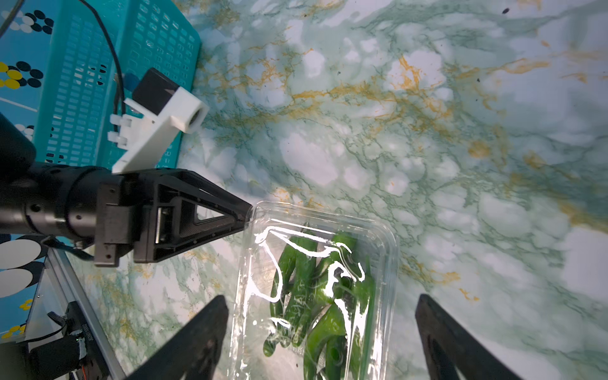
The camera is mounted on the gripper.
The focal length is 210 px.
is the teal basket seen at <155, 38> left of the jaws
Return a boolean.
true

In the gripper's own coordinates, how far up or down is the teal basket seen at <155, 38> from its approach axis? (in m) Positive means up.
0.125

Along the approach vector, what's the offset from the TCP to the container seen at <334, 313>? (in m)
0.065

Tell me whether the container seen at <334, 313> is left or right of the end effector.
right

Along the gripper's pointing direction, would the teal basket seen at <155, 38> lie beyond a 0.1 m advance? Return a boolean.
true

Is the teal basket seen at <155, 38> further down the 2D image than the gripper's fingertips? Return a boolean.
false

